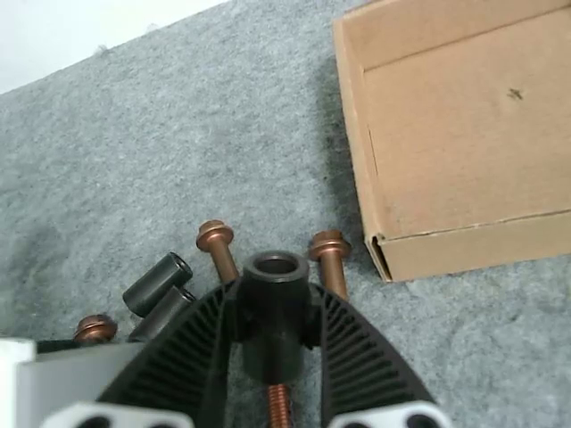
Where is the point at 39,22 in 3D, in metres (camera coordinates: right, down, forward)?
(-0.256, -0.192, 0.400)

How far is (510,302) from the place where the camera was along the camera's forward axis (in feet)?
0.518

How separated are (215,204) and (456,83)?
0.157 metres

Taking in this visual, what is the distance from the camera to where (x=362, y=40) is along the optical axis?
0.245 meters

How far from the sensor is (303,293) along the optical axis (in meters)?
0.118

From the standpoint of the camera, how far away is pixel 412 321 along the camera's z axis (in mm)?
167

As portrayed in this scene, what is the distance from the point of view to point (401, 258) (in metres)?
0.157

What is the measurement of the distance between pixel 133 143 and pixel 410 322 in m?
0.248

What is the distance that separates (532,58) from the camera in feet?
0.724

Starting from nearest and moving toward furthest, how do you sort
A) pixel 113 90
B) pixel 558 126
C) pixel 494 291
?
pixel 494 291
pixel 558 126
pixel 113 90

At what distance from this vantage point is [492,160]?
194mm

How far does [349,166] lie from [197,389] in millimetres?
161

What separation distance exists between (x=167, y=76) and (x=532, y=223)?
31.3 cm

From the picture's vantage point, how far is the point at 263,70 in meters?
0.305

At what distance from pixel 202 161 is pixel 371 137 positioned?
0.375 feet

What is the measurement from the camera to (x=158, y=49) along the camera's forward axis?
387mm

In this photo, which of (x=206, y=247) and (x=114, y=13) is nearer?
(x=206, y=247)

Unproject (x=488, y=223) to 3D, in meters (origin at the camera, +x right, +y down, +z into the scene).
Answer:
(0.066, 0.003, 0.139)

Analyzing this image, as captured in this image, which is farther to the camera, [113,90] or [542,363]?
[113,90]

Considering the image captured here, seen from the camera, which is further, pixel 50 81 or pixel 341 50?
pixel 50 81

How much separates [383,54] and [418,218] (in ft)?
0.393

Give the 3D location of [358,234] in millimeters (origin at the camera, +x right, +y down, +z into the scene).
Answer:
(31, 10, 199)

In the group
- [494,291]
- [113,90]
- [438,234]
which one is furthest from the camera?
[113,90]
